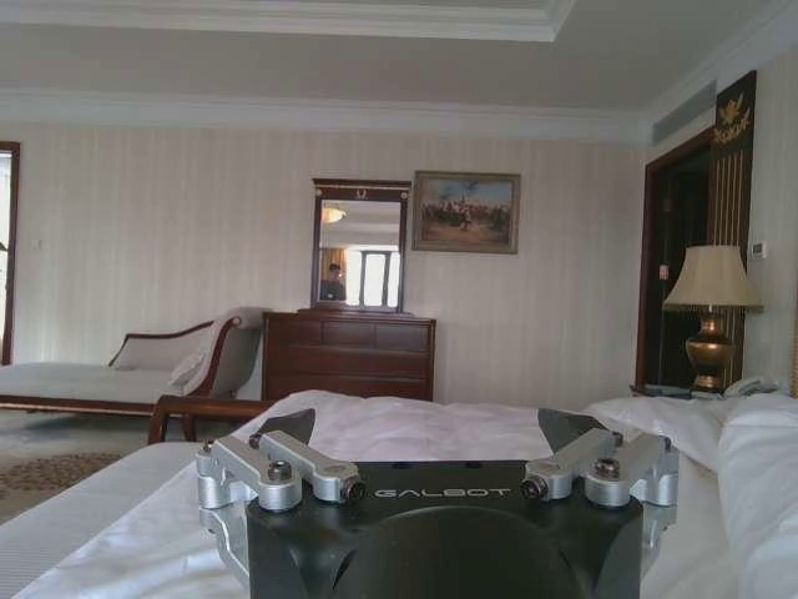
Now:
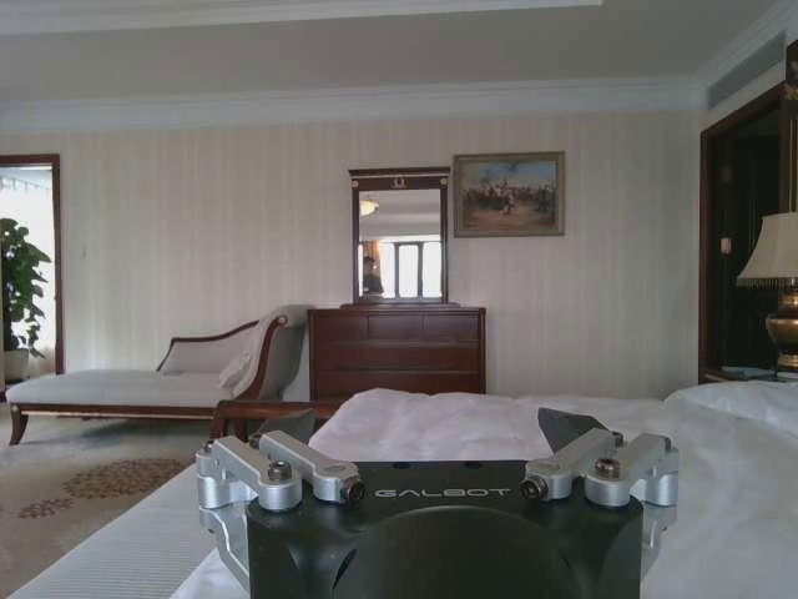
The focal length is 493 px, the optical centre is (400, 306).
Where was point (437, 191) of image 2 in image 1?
[397, 204]
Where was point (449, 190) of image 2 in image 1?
[409, 204]
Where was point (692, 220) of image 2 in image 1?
[635, 246]
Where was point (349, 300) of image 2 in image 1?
[306, 305]
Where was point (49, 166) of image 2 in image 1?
[9, 154]
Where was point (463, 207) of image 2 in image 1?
[422, 221]
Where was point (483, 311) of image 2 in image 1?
[433, 322]
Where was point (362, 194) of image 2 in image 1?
[326, 202]
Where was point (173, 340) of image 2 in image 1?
[127, 336]
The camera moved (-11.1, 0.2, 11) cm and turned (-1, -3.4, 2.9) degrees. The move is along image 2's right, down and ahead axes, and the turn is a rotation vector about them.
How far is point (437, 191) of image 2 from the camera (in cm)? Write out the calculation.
In image 1: (397, 204)
Lens distortion: small
Corrected for the turn = (397, 204) rotated by (1, 3.4, -2.9) degrees = (421, 194)
Parallax in x = 421 - 437 = -16 px
Pixels from centre = 421 - 400 = 21 px
Depth = (focal length · move right - pixels from centre · move ahead) / parallax = (493 · (-11.1) - 21 · 11) / (-16) = (-5472.3 - 231) / (-16) = -5703.3 / (-16) = 356.5 cm
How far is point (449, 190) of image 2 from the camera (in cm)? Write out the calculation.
In image 1: (409, 204)
Lens distortion: small
Corrected for the turn = (409, 204) rotated by (1, 3.4, -2.9) degrees = (433, 194)
Parallax in x = 433 - 449 = -16 px
Pixels from centre = 433 - 400 = 33 px
Depth = (focal length · move right - pixels from centre · move ahead) / parallax = (493 · (-11.1) - 33 · 11) / (-16) = (-5472.3 - 363) / (-16) = -5835.3 / (-16) = 364.7 cm
